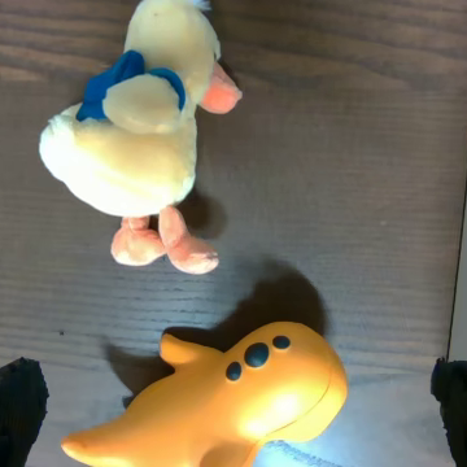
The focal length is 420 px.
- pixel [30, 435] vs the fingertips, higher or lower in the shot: lower
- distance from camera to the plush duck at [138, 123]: 18.1 cm
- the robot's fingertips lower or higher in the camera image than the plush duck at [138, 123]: lower
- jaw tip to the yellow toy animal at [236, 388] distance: 12.7 cm
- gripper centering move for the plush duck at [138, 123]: 4.2 cm left, 3.5 cm up
